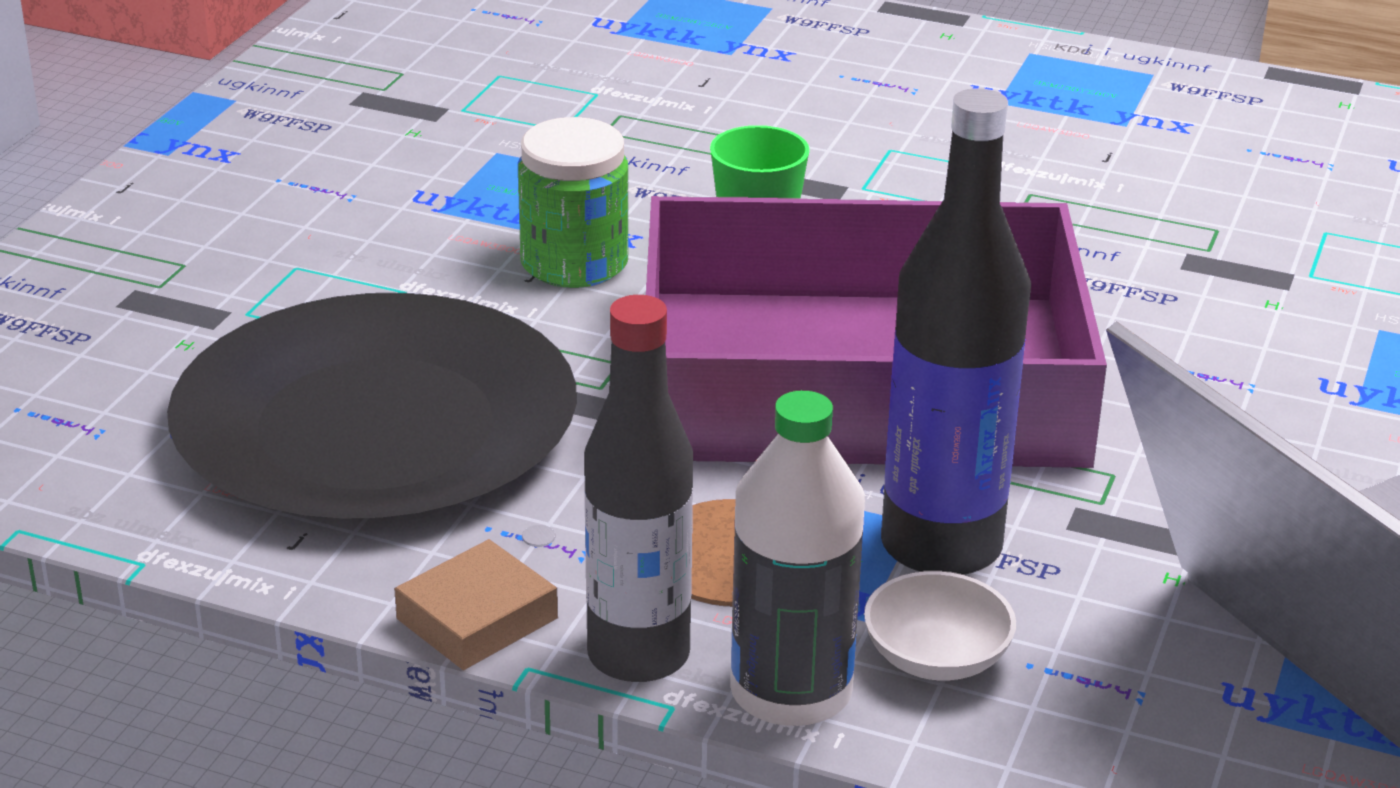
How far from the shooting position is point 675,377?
1.498 meters

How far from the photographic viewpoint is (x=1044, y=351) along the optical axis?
5.396ft

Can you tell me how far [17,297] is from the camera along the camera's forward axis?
5.550ft

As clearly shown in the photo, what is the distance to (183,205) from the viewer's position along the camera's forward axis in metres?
1.807

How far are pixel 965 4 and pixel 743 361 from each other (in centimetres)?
243.2

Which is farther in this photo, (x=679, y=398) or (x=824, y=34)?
(x=824, y=34)

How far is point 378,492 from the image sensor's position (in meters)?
1.491

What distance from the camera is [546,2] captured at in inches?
83.69

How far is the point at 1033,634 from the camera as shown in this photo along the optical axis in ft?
4.566

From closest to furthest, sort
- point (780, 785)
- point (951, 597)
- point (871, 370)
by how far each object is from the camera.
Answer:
point (780, 785) < point (951, 597) < point (871, 370)

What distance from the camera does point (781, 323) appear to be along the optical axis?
167.1 centimetres

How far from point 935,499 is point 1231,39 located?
97.99 inches

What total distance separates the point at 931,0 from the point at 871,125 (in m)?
1.949

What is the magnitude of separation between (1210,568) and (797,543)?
11.26 inches

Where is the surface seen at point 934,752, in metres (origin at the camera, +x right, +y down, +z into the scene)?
(0.129, 0.198, 1.305)

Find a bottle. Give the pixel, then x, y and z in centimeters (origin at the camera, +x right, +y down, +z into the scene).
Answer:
(957,362), at (14.7, -1.8, 135.2)

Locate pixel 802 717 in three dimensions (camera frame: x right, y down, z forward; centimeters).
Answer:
(5.7, 18.0, 131.9)

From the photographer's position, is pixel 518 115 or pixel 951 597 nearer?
pixel 951 597
